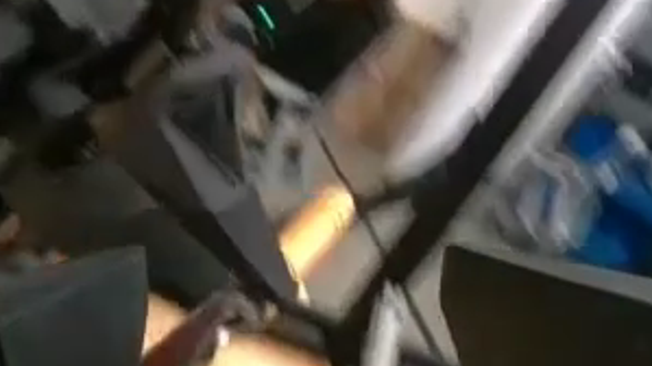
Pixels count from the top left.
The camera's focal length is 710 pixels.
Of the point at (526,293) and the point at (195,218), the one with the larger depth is the point at (195,218).
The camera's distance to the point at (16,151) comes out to 19.4 centimeters.
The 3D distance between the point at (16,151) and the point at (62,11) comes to 4.6 centimeters.
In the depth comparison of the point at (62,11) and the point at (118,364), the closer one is the point at (118,364).
